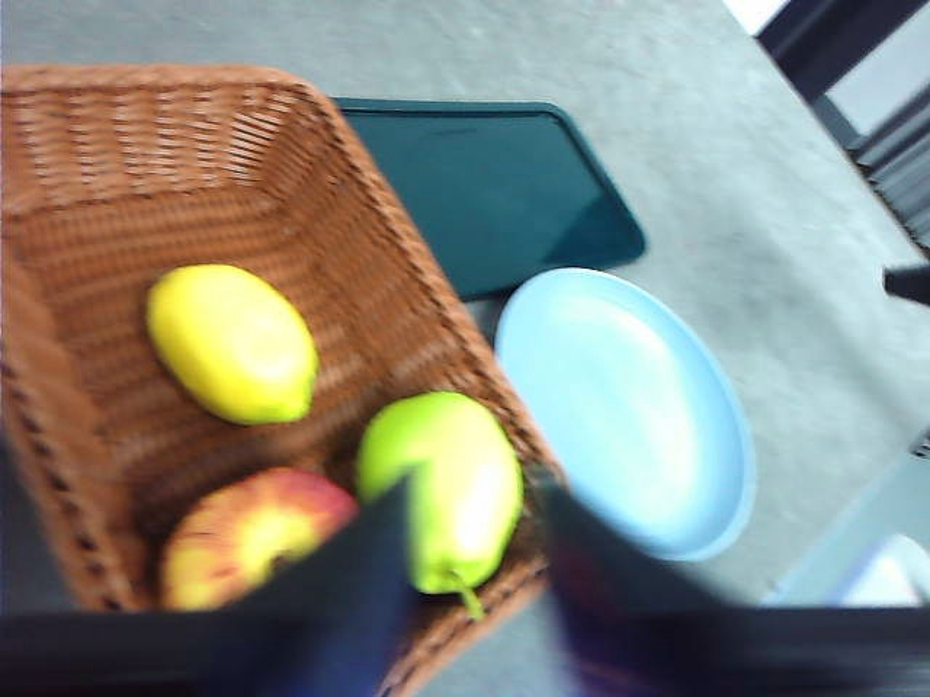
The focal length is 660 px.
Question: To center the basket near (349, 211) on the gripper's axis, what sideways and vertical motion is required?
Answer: left 0.068 m, up 0.017 m

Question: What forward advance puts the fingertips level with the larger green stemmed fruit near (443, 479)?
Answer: 0.110 m

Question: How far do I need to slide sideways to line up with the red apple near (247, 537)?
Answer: left 0.074 m

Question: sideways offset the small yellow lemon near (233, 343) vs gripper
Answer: left 0.097 m

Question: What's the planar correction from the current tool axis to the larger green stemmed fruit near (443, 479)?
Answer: left 0.013 m, down 0.067 m

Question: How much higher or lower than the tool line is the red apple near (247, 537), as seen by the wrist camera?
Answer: down 0.061 m

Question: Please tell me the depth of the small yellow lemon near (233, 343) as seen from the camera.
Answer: 0.265 m

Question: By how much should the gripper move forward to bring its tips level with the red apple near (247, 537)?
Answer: 0.065 m

